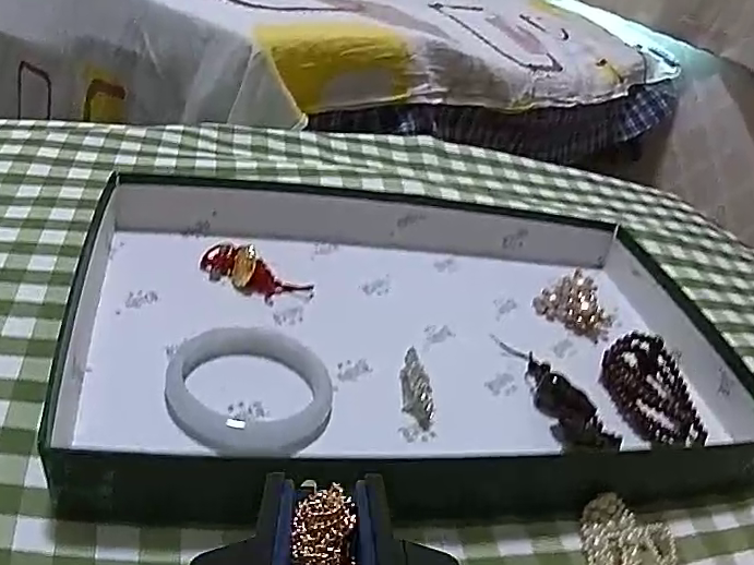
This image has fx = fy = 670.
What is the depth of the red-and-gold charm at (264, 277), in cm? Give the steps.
Physical size ≈ 5.3 cm
Endpoints: (207, 252), (298, 292)
Apparent size = √((298 - 207)² + (292 - 252)²) = 99 px
Distance = focal length × physical size / apparent size = 670 × 5.3 / 99 = 35.9 cm
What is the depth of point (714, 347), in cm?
33.2
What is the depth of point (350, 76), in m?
0.655
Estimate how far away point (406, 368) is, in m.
0.303
